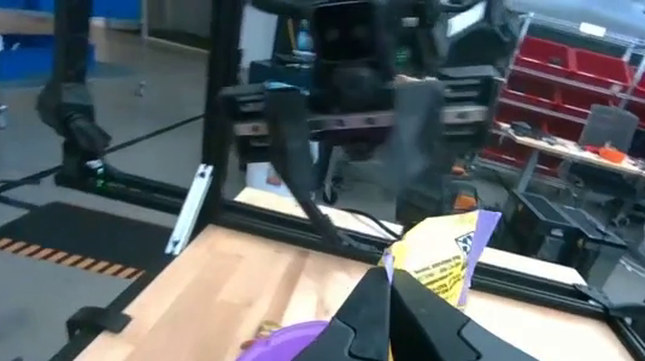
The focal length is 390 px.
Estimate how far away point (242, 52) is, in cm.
58.5
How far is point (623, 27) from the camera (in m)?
3.758
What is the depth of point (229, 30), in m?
0.554
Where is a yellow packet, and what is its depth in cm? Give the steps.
Position in the image: (438, 250)
Opposite edges: (407, 232), (477, 259)
Apparent size = √((477 − 407)² + (259 − 232)²) = 75 px
Physical size ≈ 2.7 cm
Depth = focal length × physical size ÷ apparent size = 390 × 2.7 ÷ 75 = 14.0 cm
